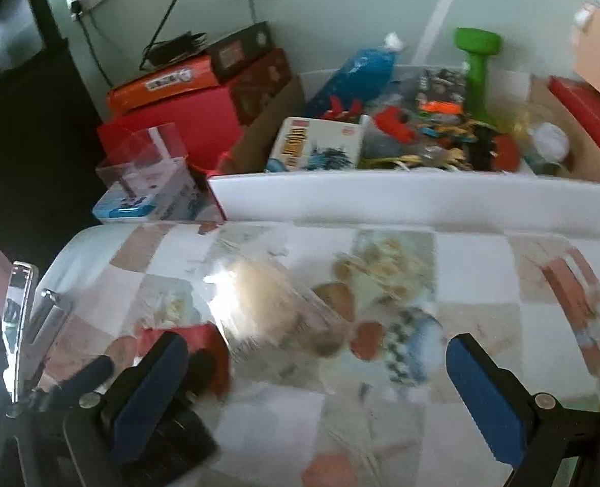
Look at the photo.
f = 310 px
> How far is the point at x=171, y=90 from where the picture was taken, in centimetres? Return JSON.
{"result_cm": 36.9}
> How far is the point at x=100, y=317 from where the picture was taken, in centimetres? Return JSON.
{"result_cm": 24.3}
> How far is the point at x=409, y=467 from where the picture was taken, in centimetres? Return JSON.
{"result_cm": 12.7}
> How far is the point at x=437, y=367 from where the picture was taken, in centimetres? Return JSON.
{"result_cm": 16.0}
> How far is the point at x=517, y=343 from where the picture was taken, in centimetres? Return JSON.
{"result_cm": 15.1}
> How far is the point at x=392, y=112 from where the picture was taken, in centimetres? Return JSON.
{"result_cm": 36.3}
